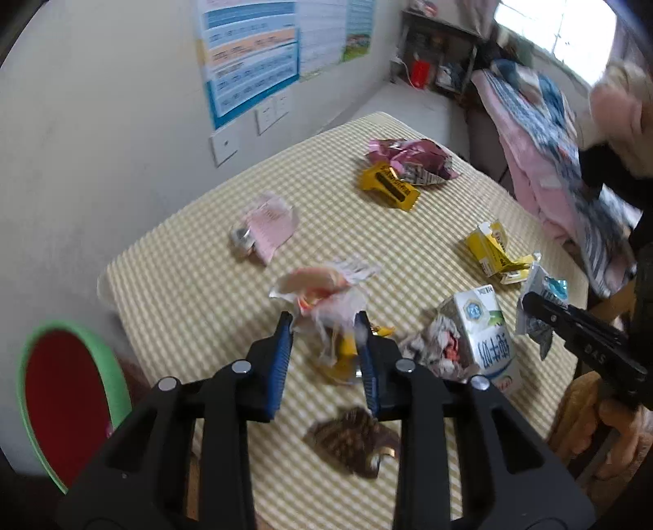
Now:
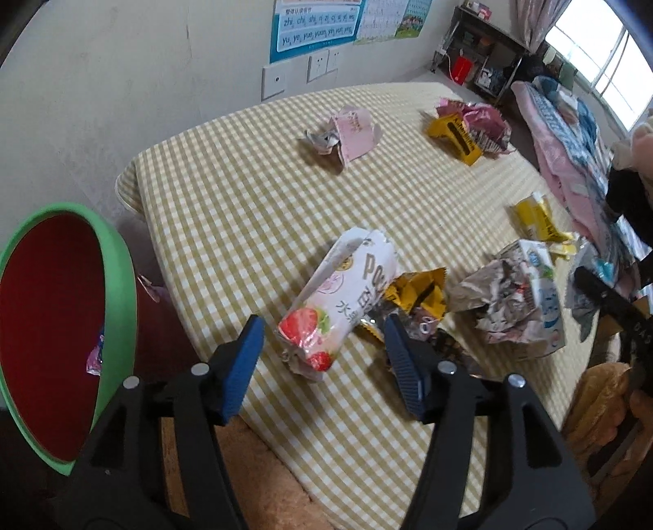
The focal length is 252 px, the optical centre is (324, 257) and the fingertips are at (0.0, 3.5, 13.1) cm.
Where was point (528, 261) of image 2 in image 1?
[465, 316]
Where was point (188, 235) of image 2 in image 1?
[155, 346]
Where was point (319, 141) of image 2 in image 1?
[241, 241]
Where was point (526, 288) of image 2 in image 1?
[461, 347]
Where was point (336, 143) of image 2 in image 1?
[252, 244]
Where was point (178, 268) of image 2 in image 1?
[153, 373]
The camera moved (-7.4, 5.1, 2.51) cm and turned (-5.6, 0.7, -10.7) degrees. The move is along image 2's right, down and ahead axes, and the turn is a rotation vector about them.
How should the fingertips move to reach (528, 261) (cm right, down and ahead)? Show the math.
In image 1: (465, 316)
Lens distortion: too large to triangulate
Depth ≈ 17.3 cm
Right of the camera ≈ 18.5 cm
Down from the camera ≈ 0.4 cm
Offset = (right, down, depth) − fingertips = (18.5, 0.4, 17.3) − (0.0, 3.5, 13.1) = (18.5, -3.1, 4.2) cm
Between the fingers? no
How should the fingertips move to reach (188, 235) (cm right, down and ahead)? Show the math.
In image 1: (155, 346)
Lens distortion: too large to triangulate
Depth ≈ 17.1 cm
Right of the camera ≈ -10.3 cm
Down from the camera ≈ -1.6 cm
Offset = (right, down, depth) − fingertips = (-10.3, -1.6, 17.1) − (0.0, 3.5, 13.1) = (-10.3, -5.1, 4.0) cm
Between the fingers? no
